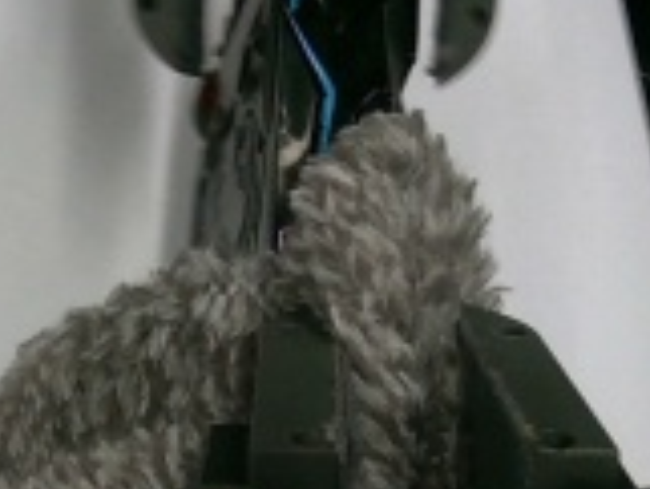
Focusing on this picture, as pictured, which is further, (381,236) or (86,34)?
(86,34)

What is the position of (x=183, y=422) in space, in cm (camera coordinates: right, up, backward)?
(-1.6, -2.0, -9.6)

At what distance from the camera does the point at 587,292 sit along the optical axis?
0.21 metres

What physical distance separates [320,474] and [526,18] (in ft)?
0.66

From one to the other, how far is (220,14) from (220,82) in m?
0.07

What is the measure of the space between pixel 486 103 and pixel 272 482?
0.576 ft

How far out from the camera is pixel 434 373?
9.2 centimetres

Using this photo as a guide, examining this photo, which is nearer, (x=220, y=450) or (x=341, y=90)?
(x=220, y=450)

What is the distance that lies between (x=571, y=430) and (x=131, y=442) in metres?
0.05

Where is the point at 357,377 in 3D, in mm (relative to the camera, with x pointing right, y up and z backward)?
(3, -14, -89)

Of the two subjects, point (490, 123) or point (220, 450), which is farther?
point (490, 123)

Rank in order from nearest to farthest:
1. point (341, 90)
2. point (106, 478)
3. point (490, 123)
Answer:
1. point (106, 478)
2. point (341, 90)
3. point (490, 123)

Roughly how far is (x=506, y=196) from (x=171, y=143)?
0.08 meters

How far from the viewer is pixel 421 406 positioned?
9.0cm

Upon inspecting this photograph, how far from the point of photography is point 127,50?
22.2 cm

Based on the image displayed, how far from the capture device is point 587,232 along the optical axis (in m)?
0.22

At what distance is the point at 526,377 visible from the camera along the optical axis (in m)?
0.08

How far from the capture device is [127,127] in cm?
21.1

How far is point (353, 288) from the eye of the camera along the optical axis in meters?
0.09

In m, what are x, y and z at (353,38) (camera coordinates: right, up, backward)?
(0.004, 0.033, -0.144)

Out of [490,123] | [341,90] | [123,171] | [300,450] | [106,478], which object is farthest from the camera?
[490,123]

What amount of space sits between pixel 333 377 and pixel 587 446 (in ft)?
0.08

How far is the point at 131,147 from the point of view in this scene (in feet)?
0.69
